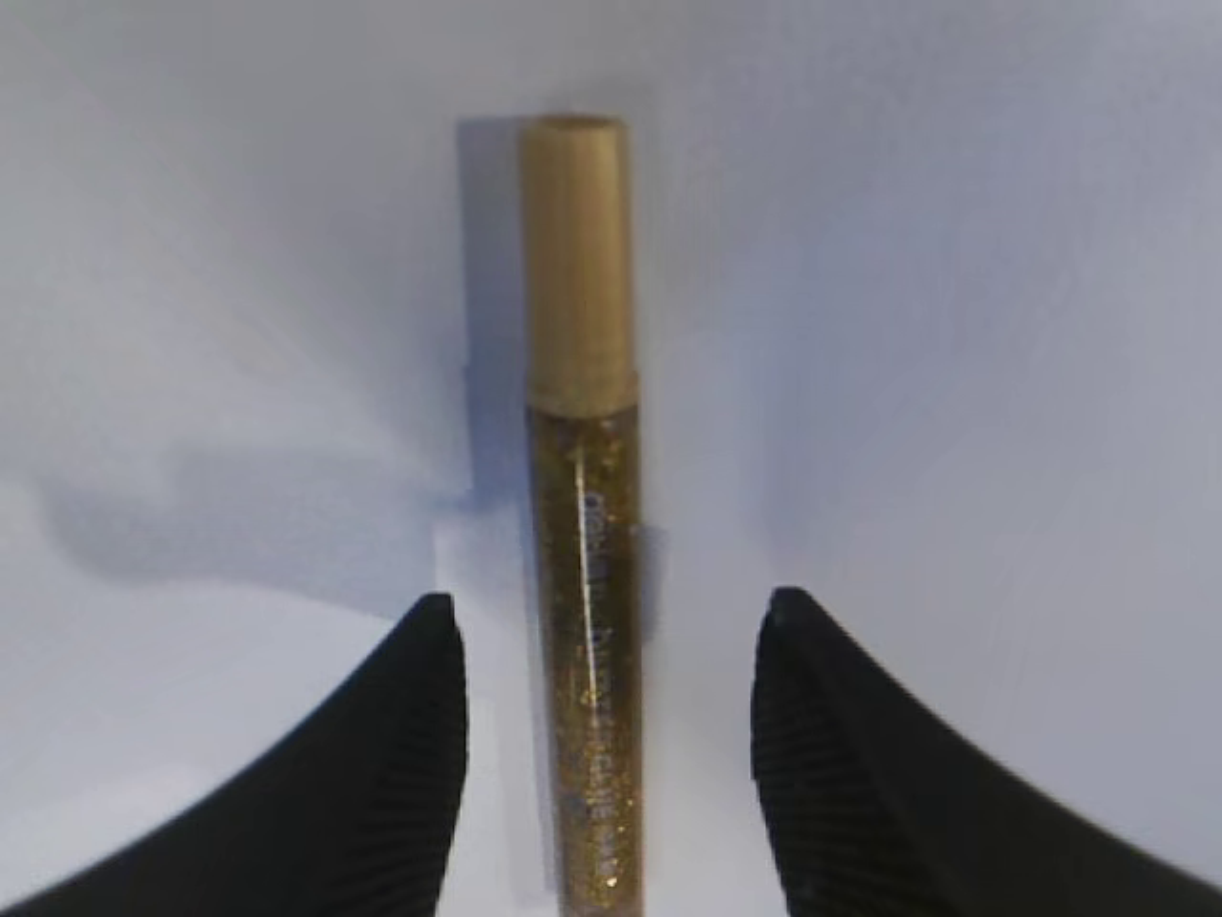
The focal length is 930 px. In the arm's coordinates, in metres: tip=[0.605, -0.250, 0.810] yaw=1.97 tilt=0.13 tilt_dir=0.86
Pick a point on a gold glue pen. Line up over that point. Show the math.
Gold glue pen: at (569, 153)
Going straight down, the gripper lands at: (605, 608)
Error right in the image ≈ -0.003 m
Error up in the image ≈ 0.057 m
Image right, in the arm's axes = (cos(yaw), sin(yaw)) = (cos(1.97), sin(1.97)) = (-0.389, 0.921)
Image up, in the arm's axes = (-sin(yaw), cos(yaw)) = (-0.921, -0.389)
Move = error right × image right + error up × image up = -0.003 × (-0.389, 0.921) + 0.057 × (-0.921, -0.389) = (-0.051, -0.025) m
Target = tip + move = (0.605, -0.250) + (-0.051, -0.025) = (0.554, -0.275) m
Distance to move = √((-0.051)² + (-0.025)²) = 0.057 m
Lined up already (within 0.02 m)? 0.057 ≥ 0.02, so no
